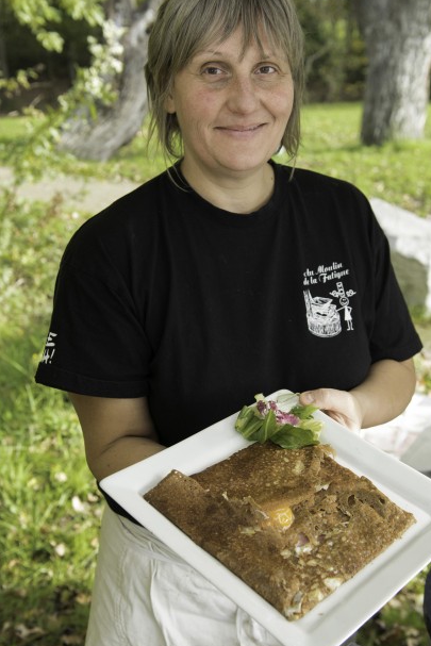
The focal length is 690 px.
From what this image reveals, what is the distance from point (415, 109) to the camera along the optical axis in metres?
10.9

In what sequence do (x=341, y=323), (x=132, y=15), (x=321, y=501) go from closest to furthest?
(x=321, y=501), (x=341, y=323), (x=132, y=15)

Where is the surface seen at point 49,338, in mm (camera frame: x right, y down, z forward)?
(-389, 37, 1612)

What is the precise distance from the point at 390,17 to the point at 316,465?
1032cm

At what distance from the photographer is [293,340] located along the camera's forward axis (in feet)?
5.67

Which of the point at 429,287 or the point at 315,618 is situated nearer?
the point at 315,618

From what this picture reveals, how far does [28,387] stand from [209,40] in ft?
9.58

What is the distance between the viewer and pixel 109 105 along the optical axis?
978 centimetres

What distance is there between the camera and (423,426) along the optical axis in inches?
124

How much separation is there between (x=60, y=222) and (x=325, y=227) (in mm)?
4157

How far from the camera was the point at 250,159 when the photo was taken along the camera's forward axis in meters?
1.61

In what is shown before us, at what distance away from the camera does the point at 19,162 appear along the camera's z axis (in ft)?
16.5

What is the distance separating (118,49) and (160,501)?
4.48 meters

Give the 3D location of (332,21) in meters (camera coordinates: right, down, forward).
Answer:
(3.25, -8.37, 18.96)

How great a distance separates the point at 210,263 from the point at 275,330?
23cm

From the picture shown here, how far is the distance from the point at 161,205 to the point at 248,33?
446 mm

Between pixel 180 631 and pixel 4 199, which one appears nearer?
pixel 180 631

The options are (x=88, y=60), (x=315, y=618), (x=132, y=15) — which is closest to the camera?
(x=315, y=618)

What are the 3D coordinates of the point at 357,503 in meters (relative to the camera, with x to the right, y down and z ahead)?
(0.30, 0.39, 1.48)

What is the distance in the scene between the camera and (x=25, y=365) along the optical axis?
4355 mm

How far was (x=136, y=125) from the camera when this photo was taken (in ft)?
33.3

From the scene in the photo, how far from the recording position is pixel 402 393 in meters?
1.92

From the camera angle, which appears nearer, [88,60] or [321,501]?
[321,501]
